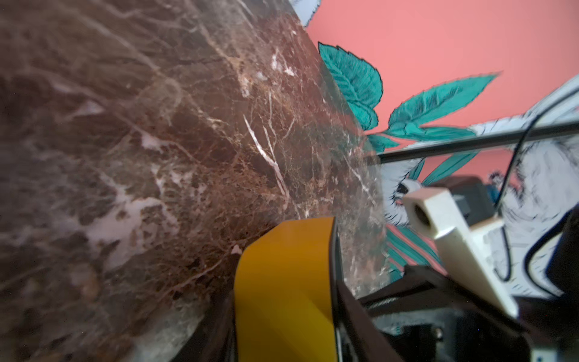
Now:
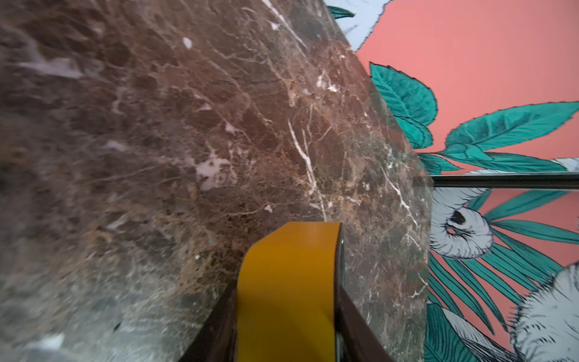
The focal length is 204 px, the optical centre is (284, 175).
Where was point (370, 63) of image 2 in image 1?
[319, 44]
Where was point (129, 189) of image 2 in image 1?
out of view
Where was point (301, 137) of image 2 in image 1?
[263, 138]
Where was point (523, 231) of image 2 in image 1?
hidden
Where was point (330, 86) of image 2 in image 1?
[287, 68]
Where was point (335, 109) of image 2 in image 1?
[296, 97]
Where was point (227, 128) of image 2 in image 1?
[146, 143]
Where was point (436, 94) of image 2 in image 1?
[382, 75]
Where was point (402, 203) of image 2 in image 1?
[363, 187]
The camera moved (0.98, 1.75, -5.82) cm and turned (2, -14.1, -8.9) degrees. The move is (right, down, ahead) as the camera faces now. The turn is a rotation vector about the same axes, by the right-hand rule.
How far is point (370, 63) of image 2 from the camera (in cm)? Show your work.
In image 1: (319, 44)
Lens distortion: small, but non-square pixels can throw off triangulation
Estimated depth ~ 37.5 cm
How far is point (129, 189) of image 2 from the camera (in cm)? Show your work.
In image 1: out of view, so can't triangulate
Estimated depth ~ 11.9 cm
